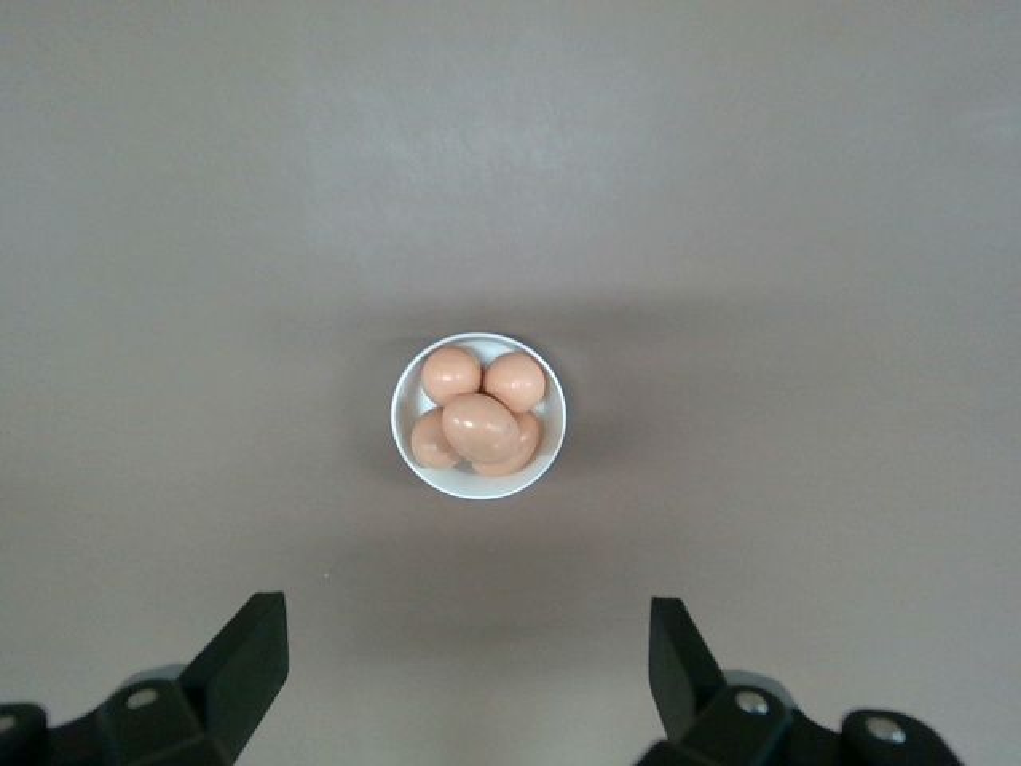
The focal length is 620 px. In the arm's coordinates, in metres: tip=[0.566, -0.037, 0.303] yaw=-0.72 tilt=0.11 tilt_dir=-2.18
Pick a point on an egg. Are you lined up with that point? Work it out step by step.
Egg: at (480, 426)
Where the gripper would land: (489, 388)
Offset right in the image ≈ -0.005 m
Offset up in the image ≈ -0.018 m
Image right, in the arm's axes = (cos(yaw), sin(yaw)) = (cos(-0.72), sin(-0.72)) = (0.752, -0.659)
Image up, in the arm's axes = (-sin(yaw), cos(yaw)) = (0.659, 0.752)
Move = offset right · image right + offset up · image up = -0.005 · (0.752, -0.659) + (-0.018) · (0.659, 0.752) = (-0.016, -0.010) m
Goal = tip + move = (0.566, -0.037) + (-0.016, -0.010) = (0.550, -0.047) m
Length of the move = √((-0.016)² + (-0.010)²) = 0.019 m
Lined up (within 0.02 m)? 0.019 < 0.02, so yes
